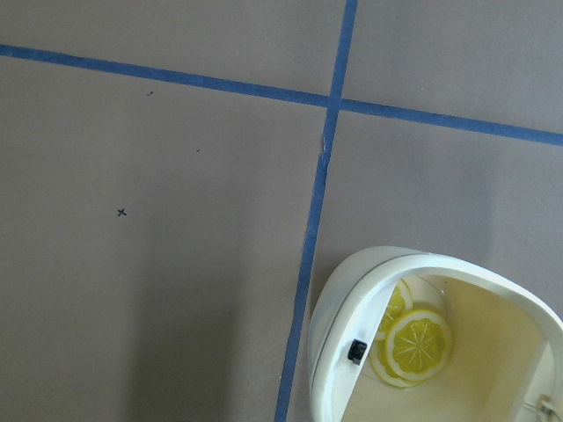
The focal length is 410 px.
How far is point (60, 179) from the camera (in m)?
0.36
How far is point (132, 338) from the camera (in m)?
0.35
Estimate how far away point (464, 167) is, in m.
0.35
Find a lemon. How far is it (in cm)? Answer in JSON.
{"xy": [419, 338], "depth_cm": 34.5}
